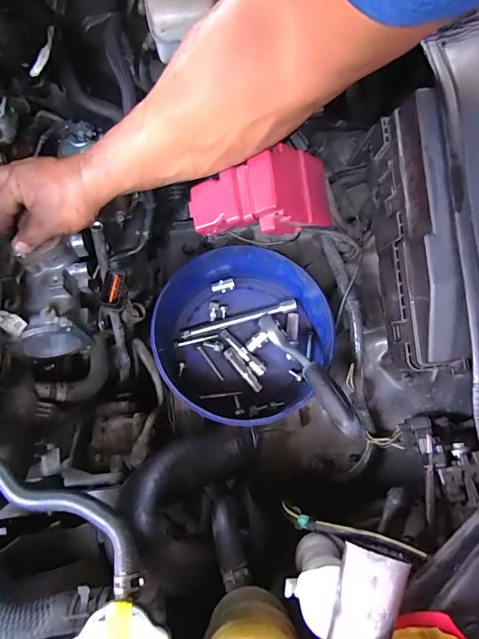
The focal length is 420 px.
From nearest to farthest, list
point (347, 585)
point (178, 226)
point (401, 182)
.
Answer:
point (347, 585) < point (401, 182) < point (178, 226)

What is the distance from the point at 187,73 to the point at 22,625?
412 millimetres

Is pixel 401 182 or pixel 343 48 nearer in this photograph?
pixel 343 48

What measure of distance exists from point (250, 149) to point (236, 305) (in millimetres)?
223

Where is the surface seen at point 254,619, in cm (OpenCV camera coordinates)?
(1.1, 21.7, 30.3)

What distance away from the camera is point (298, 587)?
11.33 inches

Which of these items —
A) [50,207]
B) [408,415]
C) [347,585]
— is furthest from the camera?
[408,415]

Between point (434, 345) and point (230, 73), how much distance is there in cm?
25.9

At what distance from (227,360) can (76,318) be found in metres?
0.184

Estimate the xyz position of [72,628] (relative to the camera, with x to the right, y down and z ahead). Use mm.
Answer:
(-107, 199, 269)

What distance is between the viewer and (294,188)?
393 mm

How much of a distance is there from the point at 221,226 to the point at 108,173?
4.57 inches

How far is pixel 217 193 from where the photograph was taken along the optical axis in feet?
1.330

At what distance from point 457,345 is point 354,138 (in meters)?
0.339

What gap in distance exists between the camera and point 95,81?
2.002 feet

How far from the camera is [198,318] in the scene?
1.749 ft

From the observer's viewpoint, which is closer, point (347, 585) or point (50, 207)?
point (347, 585)

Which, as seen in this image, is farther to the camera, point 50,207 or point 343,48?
point 50,207

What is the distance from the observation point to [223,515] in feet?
1.363

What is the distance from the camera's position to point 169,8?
14.74 inches

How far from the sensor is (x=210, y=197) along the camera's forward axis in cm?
40.9

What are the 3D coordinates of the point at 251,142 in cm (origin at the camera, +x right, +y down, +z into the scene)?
(1.1, -15.0, 35.4)

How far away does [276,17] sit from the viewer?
27.8cm
